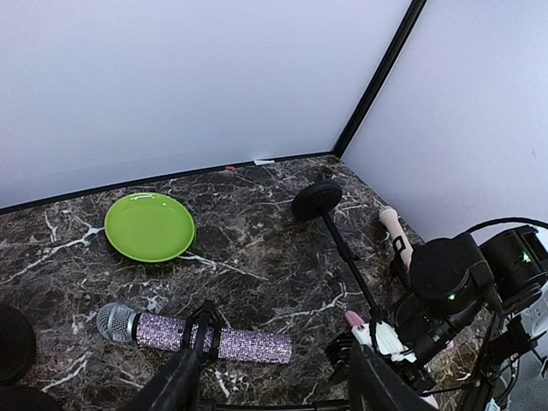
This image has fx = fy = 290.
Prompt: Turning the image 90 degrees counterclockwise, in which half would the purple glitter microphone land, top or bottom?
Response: bottom

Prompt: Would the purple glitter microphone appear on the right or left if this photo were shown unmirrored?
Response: left

